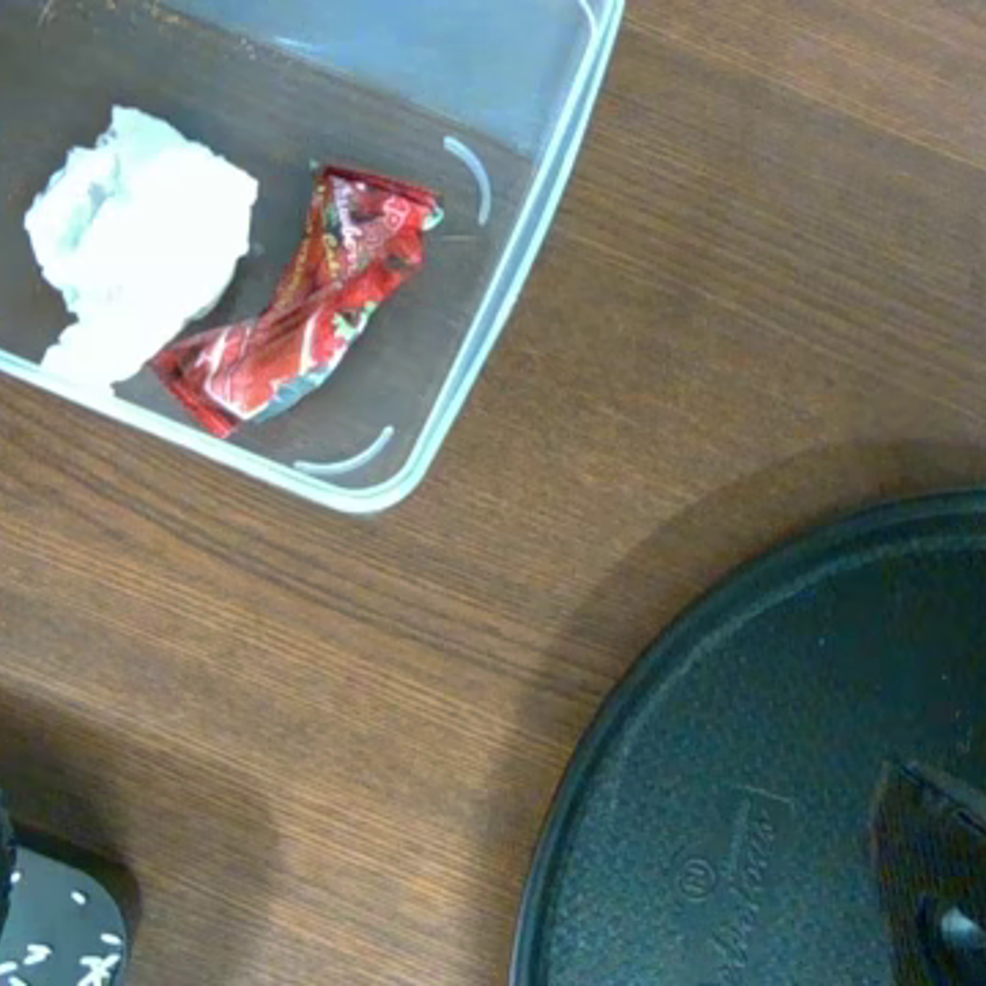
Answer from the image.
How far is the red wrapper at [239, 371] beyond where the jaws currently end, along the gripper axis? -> Roughly 21.4 centimeters.
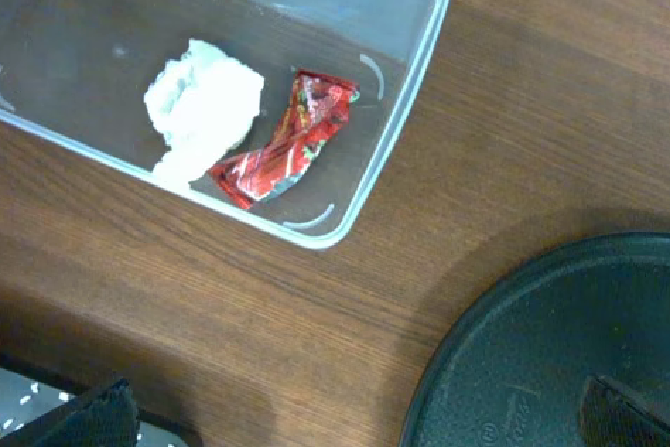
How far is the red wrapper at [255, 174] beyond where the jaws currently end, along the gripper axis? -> Roughly 21.5 centimeters.
